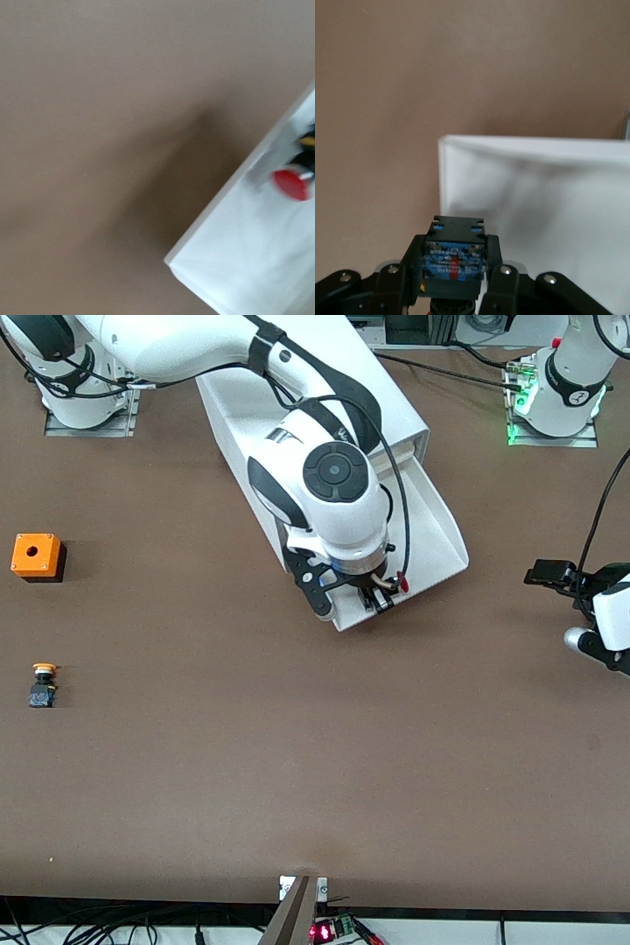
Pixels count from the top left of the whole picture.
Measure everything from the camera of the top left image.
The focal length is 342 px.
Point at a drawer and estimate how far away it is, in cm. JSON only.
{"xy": [261, 263], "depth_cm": 40.8}
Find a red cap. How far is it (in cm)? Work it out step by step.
Position in the image: (290, 184)
Edges: (275, 171), (307, 197)
Apparent size = √((307 - 275)² + (197 - 171)²) = 41 px
True size ≈ 4.1 cm
Depth = focal length · true size / apparent size = 342 · 4.1 / 41 = 34.2 cm
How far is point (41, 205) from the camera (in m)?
0.42
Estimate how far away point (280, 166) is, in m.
0.36
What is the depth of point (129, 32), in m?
0.39
